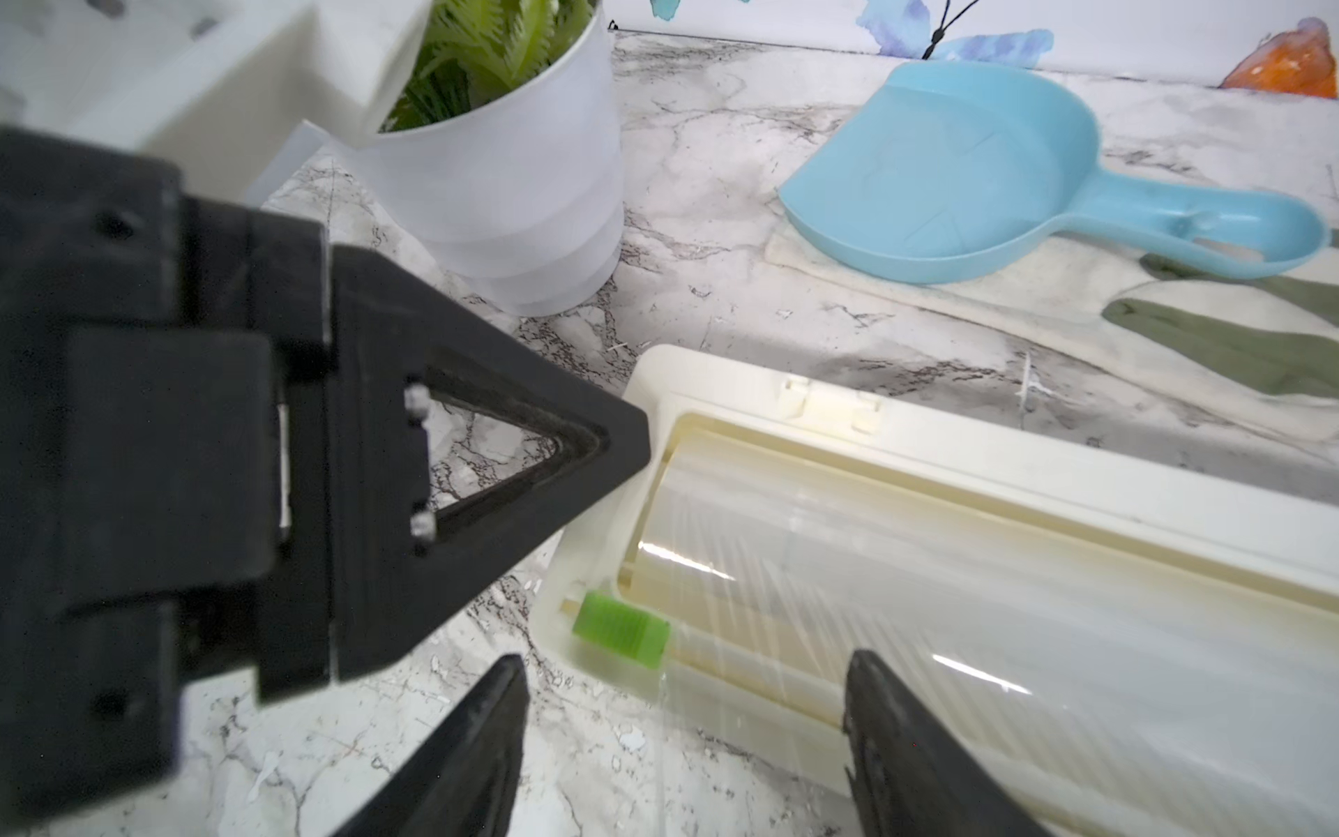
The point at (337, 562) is 13 centimetres above the work surface.
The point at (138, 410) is 16 centimetres above the work surface.
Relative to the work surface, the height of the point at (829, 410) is 7 centimetres.
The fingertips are 9 centimetres off the work surface.
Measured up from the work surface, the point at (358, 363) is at 14 centimetres.
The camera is 20 centimetres above the work surface.
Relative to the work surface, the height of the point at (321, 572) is 13 centimetres.
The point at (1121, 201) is 4 centimetres above the work surface.
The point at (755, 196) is 0 centimetres above the work surface.
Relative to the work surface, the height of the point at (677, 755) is 0 centimetres.
